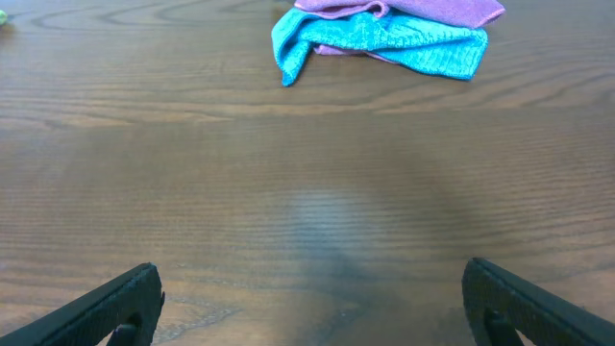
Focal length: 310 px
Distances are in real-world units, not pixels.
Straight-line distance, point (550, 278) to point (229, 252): 21.4 cm.
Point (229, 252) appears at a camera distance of 22.5 cm.
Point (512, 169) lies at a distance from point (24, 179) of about 42.6 cm.
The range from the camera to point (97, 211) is 25.4 cm.
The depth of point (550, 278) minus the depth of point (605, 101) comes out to -9.2 cm.
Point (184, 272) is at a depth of 21.8 cm.
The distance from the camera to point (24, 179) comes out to 28.2 cm.
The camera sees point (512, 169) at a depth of 25.1 cm.
